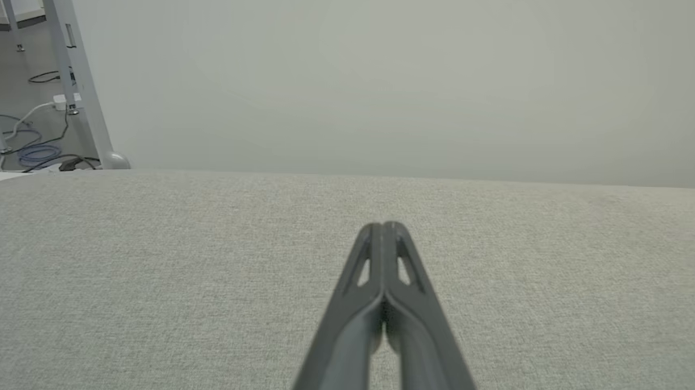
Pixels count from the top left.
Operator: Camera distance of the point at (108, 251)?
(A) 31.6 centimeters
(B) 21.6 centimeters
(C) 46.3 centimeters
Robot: (A)
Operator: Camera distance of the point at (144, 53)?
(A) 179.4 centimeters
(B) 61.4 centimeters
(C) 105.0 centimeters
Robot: (B)
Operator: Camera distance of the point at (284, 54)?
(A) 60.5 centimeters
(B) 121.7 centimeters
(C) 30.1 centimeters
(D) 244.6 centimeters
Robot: (A)
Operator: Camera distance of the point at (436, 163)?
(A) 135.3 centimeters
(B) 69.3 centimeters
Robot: (B)
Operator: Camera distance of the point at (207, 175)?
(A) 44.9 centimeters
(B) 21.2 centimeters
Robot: (A)
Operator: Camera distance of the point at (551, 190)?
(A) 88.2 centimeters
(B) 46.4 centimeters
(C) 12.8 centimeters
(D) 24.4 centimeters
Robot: (B)
